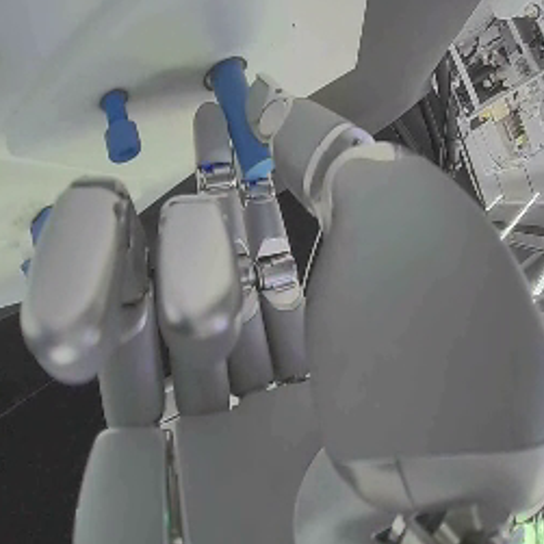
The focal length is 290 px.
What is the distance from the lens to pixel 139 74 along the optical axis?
0.096 meters

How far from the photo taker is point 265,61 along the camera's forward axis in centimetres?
13.6

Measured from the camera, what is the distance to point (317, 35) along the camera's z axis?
13.6cm

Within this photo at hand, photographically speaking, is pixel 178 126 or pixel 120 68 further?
pixel 178 126

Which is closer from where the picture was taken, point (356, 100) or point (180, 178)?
point (180, 178)

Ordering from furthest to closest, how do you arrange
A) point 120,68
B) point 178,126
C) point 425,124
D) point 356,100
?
point 425,124
point 356,100
point 178,126
point 120,68

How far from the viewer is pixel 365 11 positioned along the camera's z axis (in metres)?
0.134

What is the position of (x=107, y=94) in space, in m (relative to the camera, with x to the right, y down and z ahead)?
(-0.065, -0.050, 0.094)

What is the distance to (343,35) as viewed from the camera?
5.84 inches

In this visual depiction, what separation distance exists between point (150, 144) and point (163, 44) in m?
0.066

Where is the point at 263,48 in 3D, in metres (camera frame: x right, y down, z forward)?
(-0.007, -0.085, 0.124)

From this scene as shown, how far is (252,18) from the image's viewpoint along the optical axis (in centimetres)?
10.1

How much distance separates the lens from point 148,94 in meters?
0.109

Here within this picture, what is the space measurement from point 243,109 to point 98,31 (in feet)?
0.209

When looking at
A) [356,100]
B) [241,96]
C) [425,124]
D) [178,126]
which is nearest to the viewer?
[241,96]

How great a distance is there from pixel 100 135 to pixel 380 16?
0.554ft

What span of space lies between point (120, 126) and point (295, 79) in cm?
12.1

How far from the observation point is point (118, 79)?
91 mm

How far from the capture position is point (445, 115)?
51.1cm

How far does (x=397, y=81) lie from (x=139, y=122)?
307 millimetres

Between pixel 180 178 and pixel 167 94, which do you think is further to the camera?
pixel 180 178

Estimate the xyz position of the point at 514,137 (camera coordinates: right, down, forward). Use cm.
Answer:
(289.1, -120.3, 252.8)

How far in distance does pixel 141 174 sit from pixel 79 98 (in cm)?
9.1
